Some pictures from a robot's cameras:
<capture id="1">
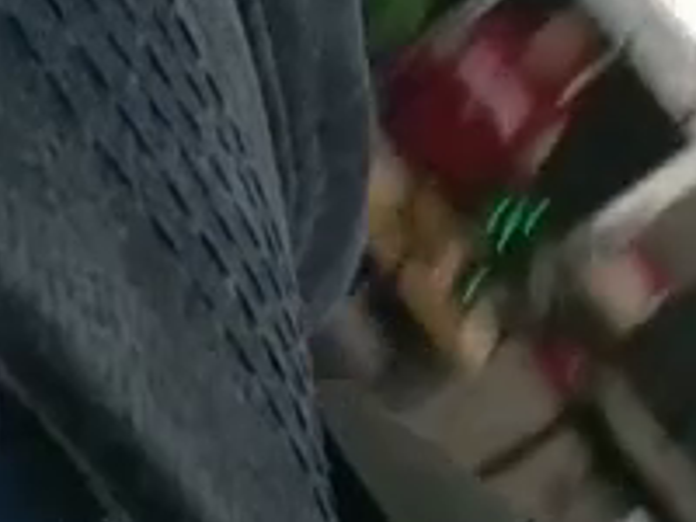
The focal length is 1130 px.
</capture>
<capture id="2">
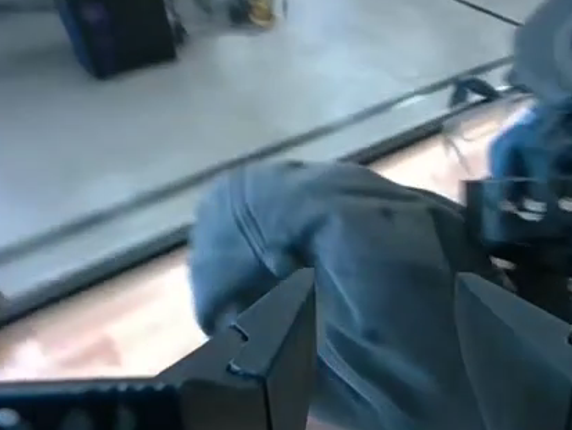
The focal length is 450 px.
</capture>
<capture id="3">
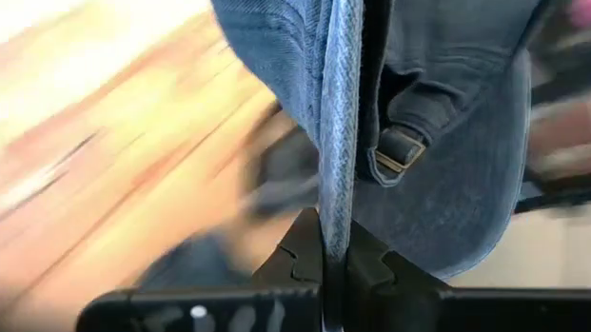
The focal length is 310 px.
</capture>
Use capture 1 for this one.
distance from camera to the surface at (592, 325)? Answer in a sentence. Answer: Relative to the camera, the surface at (592, 325) sits at a depth of 3.44 metres.
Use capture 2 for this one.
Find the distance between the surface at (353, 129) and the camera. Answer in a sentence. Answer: The depth of the surface at (353, 129) is 2.13 metres.
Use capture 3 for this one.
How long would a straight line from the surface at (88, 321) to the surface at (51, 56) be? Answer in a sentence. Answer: The distance of the surface at (88, 321) from the surface at (51, 56) is about 0.44 metres.
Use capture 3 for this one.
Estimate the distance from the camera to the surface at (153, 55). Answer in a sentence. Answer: The distance between the camera and the surface at (153, 55) comes out to 0.42 metres.
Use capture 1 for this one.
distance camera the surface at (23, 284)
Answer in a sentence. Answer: The surface at (23, 284) appears at a camera distance of 0.07 metres.
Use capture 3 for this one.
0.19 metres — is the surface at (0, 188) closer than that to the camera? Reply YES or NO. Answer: NO
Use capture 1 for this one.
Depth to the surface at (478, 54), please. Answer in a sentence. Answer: The z-distance from the camera to the surface at (478, 54) is 3.46 metres.
